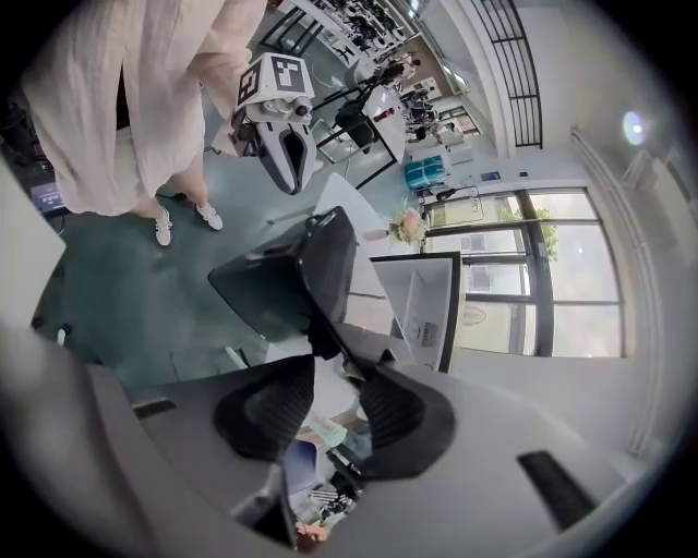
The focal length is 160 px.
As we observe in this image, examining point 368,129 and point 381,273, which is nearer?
point 381,273

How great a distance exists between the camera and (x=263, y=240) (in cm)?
119.7

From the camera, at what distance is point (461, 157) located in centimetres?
324.3

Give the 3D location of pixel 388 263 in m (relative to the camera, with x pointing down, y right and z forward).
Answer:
(-0.040, 0.159, 0.509)

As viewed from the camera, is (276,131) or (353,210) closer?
(276,131)

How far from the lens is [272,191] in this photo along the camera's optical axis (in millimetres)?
1236

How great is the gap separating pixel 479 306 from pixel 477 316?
0.191 metres

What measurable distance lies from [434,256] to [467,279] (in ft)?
11.017

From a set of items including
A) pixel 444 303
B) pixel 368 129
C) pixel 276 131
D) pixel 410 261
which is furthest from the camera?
pixel 368 129

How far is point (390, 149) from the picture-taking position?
1270 millimetres

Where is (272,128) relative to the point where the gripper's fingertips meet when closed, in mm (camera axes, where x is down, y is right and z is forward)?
(-245, -79, 55)

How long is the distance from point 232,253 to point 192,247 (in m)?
0.275

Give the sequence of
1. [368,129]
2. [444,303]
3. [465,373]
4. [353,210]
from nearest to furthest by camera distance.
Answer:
1. [444,303]
2. [353,210]
3. [368,129]
4. [465,373]

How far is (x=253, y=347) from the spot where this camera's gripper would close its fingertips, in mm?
1294

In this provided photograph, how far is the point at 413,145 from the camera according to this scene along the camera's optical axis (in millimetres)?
3846

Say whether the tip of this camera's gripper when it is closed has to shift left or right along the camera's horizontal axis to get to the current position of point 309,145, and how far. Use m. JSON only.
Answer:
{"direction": "left", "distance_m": 0.037}

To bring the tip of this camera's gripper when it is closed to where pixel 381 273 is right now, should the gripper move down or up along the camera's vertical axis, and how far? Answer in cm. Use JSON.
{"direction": "up", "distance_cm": 6.4}

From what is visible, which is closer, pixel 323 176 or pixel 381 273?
pixel 381 273

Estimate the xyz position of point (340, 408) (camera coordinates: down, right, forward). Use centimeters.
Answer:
(76.9, 1.4, 80.4)

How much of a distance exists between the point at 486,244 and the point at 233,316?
4.279m

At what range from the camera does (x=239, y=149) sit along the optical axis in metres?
0.207

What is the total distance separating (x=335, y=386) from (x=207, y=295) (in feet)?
3.170

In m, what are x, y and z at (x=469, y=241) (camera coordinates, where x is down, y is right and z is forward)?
(-0.755, 2.862, 3.006)

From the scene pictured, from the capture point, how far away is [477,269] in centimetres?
273.3

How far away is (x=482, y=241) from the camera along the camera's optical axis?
2794 mm

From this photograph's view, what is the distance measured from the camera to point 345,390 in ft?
2.732

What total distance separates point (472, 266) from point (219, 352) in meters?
4.100
